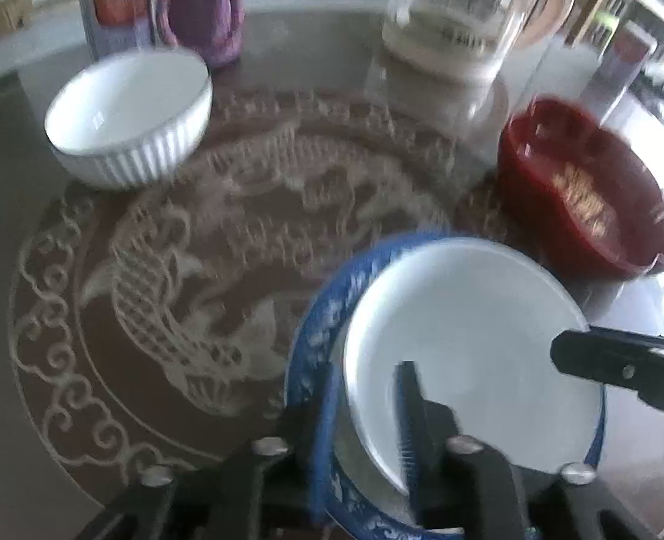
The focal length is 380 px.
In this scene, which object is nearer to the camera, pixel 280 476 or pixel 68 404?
pixel 280 476

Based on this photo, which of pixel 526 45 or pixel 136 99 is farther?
pixel 526 45

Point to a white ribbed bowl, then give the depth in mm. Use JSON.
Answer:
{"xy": [126, 126], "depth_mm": 223}

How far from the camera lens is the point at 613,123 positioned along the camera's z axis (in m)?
0.39

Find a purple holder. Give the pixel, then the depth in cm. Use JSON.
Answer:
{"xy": [203, 3], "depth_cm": 23.6}

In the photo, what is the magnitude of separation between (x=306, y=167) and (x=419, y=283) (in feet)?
0.46

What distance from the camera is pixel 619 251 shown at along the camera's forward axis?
9.18 inches

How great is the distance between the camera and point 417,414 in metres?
0.09

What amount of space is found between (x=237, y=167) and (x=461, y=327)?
0.588 ft

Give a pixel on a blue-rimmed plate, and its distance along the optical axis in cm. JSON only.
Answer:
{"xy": [315, 321], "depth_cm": 14.8}

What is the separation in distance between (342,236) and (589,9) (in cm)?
198.7

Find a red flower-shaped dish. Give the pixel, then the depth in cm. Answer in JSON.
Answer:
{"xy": [585, 187], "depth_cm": 26.4}

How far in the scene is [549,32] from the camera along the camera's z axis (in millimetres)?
338

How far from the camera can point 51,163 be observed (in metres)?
0.23

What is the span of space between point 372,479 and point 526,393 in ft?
0.26

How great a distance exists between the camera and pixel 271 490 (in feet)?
0.23

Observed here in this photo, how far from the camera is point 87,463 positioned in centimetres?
14.4

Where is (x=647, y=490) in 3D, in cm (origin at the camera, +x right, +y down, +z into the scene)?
(21.8, 15.6, 15.9)

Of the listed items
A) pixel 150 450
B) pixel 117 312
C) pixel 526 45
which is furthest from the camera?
pixel 526 45

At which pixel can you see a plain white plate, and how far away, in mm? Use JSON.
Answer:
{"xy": [469, 335], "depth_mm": 157}

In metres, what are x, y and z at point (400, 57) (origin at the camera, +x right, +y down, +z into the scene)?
(0.069, -0.228, 0.352)

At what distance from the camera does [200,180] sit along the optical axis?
238mm
